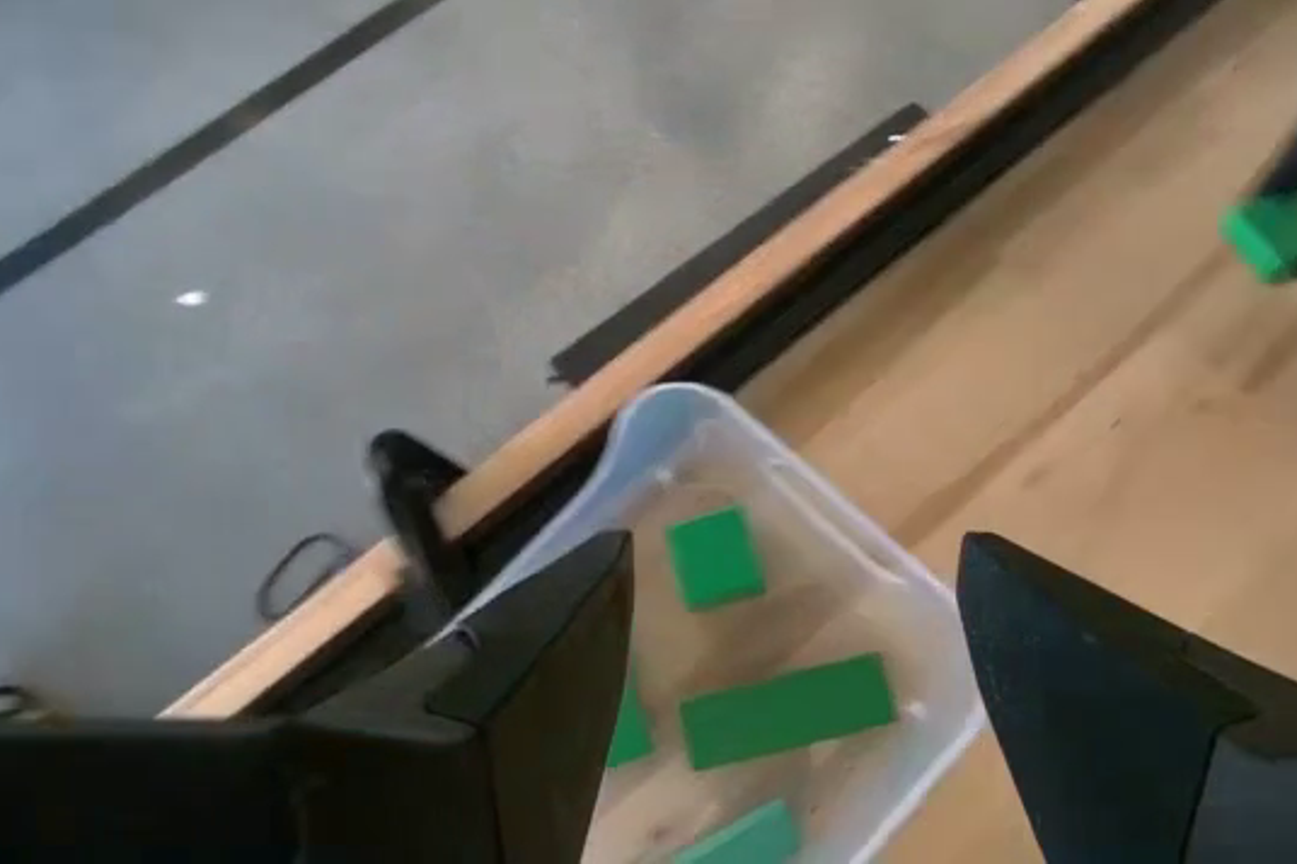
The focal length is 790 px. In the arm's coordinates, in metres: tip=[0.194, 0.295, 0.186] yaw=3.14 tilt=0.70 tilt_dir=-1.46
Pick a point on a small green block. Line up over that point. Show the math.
Small green block: pixel (1278, 226)
Where the gripper would land: (816, 661)
Error right in the image ~ 0.188 m
Error up in the image ~ 0.161 m
Image right, in the arm's axes = (cos(yaw), sin(yaw)) = (cos(3.14), sin(3.14)) = (-1.000, 0.002)
Image up, in the arm's axes = (-sin(yaw), cos(yaw)) = (-0.002, -1.000)
Move = error right * image right + error up * image up = 0.188 * (-1.000, 0.002) + 0.161 * (-0.002, -1.000) = (-0.188, -0.161) m
Goal = tip + move = (0.194, 0.295) + (-0.188, -0.161) = (0.006, 0.134) m
Distance to move = sqrt((-0.188)**2 + (-0.161)**2) = 0.248 m
Lined up already (within 0.02 m)? 0.248 >= 0.02, so no
